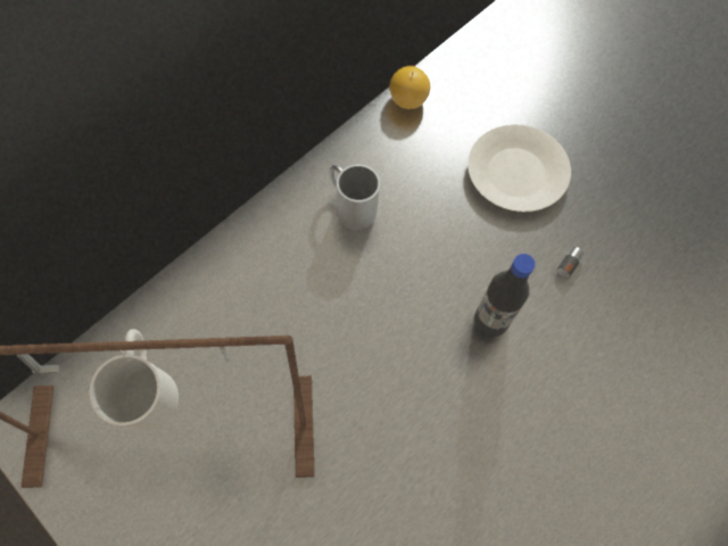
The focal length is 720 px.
Could you estimate how far the battery seen at (x=570, y=262) is from the camera? [m] No need to be exact. Answer in a sentence.
=> It's 1.3 meters away.
What's the range from the camera to the mug seen at (x=356, y=188)? [m] No need to be exact. Tell me briefly.
=> Around 1.3 meters.
Please report the distance between the lens and the point at (x=173, y=323). [m] No need to be exact. Tell me briefly.
=> 1.2 meters from the camera.
At what distance from the camera does the plate seen at (x=519, y=167) appear? [m] No need to be exact. Tell me briefly.
=> Close to 1.4 meters.
From this vantage point, how far off is the point at (x=658, y=189)? [m] No need to be exact. Answer in a sentence.
=> The point at (x=658, y=189) sits about 1.4 meters away.
With the point at (x=306, y=452) as zero, what's the depth of the point at (x=548, y=166)? [m] No need to be exact. Tell me briefly.
=> Around 0.2 meters deeper.
How far off is the point at (x=516, y=345) from whoever took this picture? [m] No need to be exact. Answer in a sentence.
=> It's about 1.2 meters away.
Can you estimate how far the battery seen at (x=570, y=262) is from the mug seen at (x=356, y=188)? [m] No need to be exact. Answer in a sentence.
=> I'd say 0.4 meters.
